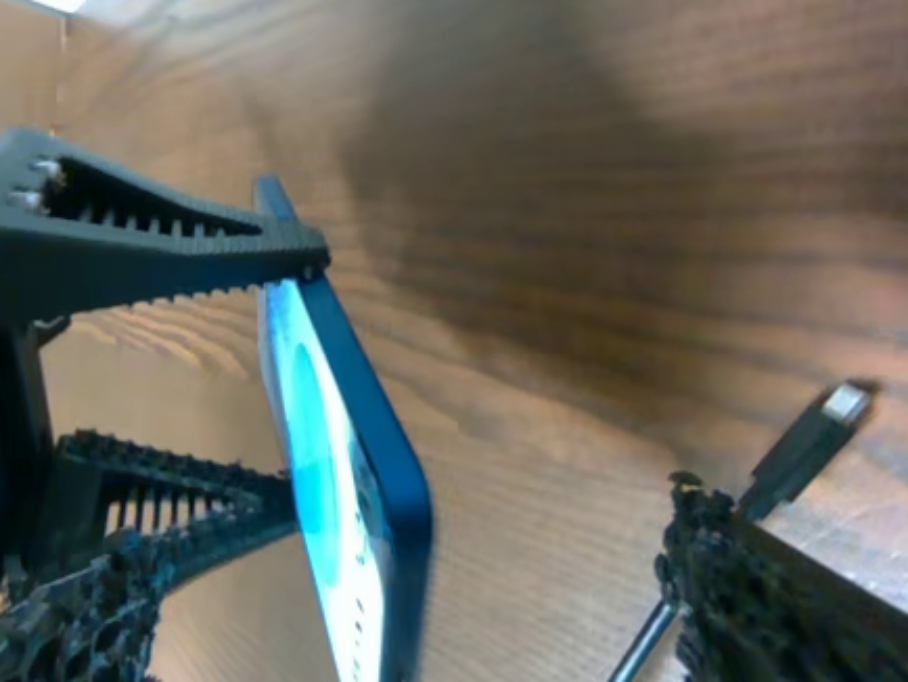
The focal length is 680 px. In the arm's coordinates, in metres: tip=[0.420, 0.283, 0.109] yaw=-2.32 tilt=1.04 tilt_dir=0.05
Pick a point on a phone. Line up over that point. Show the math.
Phone: at (360, 486)
Where the gripper would land: (391, 573)
Offset right in the image ≈ -0.009 m
Offset up in the image ≈ 0.012 m
Image right, in the arm's axes = (cos(yaw), sin(yaw)) = (cos(-2.32), sin(-2.32)) = (-0.681, -0.732)
Image up, in the arm's axes = (-sin(yaw), cos(yaw)) = (0.732, -0.681)
Move = offset right × image right + offset up × image up = -0.009 × (-0.681, -0.732) + 0.012 × (0.732, -0.681) = (0.015, -0.002) m
New position = tip + move = (0.420, 0.283) + (0.015, -0.002) = (0.435, 0.281) m
Length of the move = √(0.015² + (-0.002)²) = 0.015 m
Lined up already (within 0.02 m)? 0.015 < 0.02, so yes
